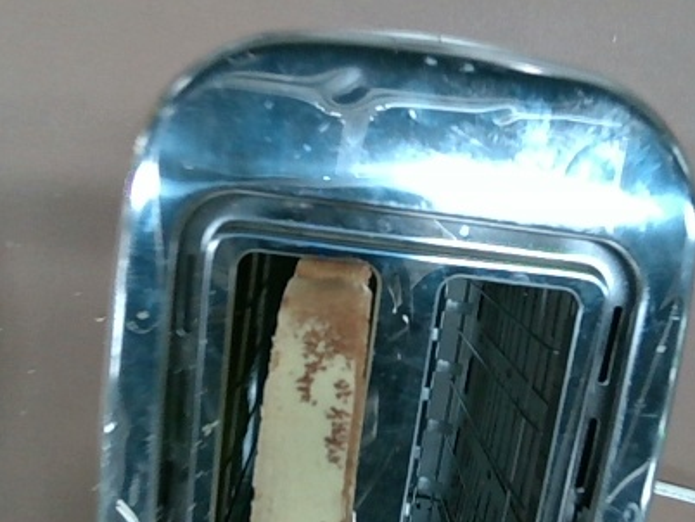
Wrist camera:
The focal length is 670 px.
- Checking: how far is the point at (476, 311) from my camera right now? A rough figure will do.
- It's roughly 12 inches from the lens.
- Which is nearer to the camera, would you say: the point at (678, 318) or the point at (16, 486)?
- the point at (678, 318)
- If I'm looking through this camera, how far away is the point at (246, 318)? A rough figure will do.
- Roughly 7 inches from the viewpoint.
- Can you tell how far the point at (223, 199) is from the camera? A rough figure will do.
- I'd say 6 inches.
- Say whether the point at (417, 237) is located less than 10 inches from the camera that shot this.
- yes
